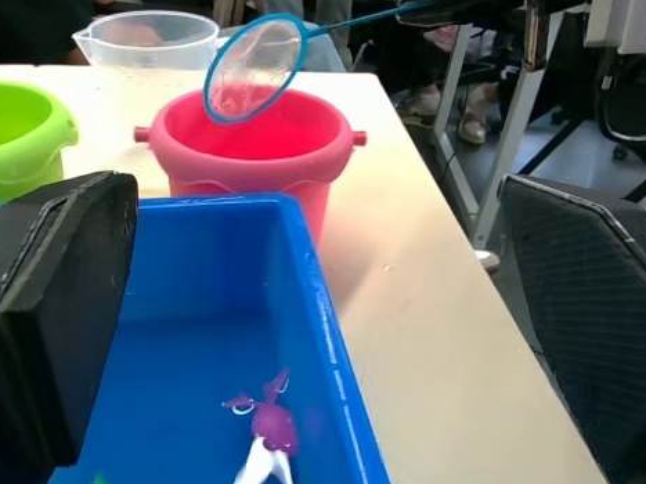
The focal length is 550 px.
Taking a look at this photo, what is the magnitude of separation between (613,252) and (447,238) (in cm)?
34.3

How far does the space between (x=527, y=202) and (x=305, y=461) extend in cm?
15.7

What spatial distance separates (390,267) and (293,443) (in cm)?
17.6

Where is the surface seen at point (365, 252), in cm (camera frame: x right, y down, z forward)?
(2.9, 0.7, 38.9)

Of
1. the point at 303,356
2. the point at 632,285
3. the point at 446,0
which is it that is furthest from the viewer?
the point at 446,0

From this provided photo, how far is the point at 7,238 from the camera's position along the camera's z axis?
6.3 cm

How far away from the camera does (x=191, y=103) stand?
13.19 inches

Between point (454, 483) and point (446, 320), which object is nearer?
point (454, 483)

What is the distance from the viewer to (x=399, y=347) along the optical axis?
0.32 meters

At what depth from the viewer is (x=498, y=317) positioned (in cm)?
34.9

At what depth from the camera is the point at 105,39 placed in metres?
0.45

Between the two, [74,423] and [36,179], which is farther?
[36,179]

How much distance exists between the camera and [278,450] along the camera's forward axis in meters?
0.23

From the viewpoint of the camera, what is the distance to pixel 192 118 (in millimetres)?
338

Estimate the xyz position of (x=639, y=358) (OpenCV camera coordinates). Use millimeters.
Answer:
(37, 14, 66)

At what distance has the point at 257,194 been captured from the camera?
0.28 m

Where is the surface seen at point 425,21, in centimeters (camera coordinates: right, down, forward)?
(6.1, -13.3, 32.5)

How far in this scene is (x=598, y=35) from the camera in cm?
27.8

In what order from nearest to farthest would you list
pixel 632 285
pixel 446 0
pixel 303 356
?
1. pixel 632 285
2. pixel 303 356
3. pixel 446 0

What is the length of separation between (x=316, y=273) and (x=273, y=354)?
0.219 ft

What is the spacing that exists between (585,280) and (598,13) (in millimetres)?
253
